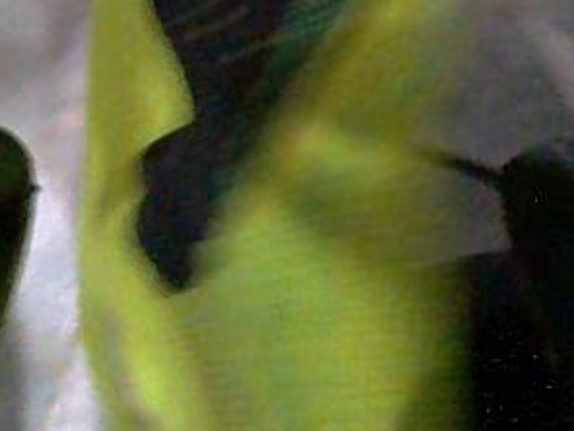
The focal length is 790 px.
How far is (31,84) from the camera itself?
0.808m

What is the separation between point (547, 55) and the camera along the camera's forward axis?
2.968 feet

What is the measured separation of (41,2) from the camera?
836 mm

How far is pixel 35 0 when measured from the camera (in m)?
0.835

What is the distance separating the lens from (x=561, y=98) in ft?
2.936

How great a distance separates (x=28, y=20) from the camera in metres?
0.827

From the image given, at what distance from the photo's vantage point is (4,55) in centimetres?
81.2

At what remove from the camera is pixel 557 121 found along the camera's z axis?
0.888 meters
